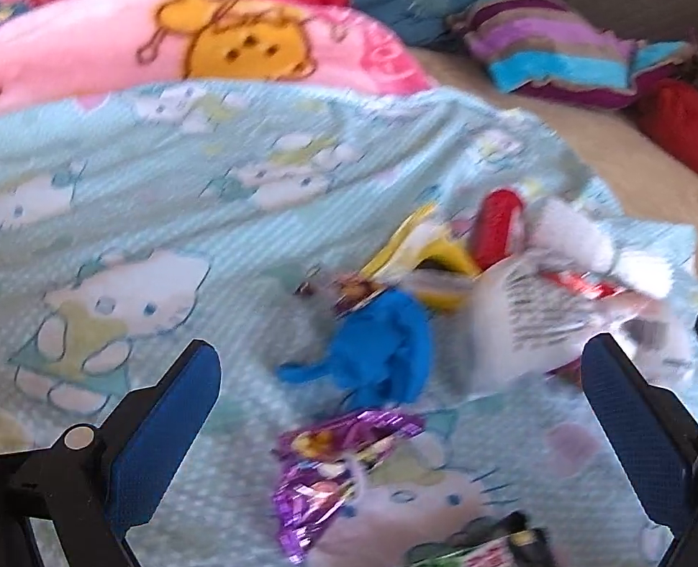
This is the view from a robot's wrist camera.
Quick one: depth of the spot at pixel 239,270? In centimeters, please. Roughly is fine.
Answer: 26
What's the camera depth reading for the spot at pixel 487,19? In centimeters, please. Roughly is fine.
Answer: 64
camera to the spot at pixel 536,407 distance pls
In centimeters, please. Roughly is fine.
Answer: 23
